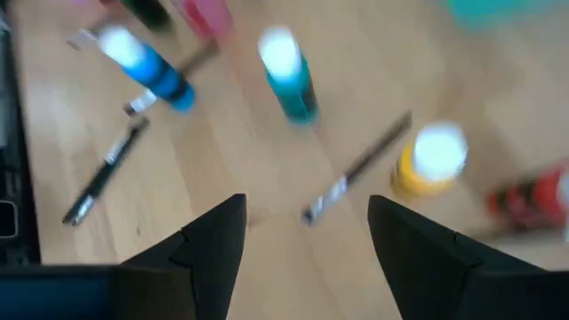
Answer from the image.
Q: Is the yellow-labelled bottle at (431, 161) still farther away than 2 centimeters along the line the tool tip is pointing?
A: yep
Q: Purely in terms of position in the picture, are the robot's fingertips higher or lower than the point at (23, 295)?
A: higher
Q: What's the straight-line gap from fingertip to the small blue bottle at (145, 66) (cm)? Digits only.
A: 22.1
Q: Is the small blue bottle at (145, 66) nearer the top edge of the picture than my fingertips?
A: yep
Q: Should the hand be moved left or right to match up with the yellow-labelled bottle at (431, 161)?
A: right
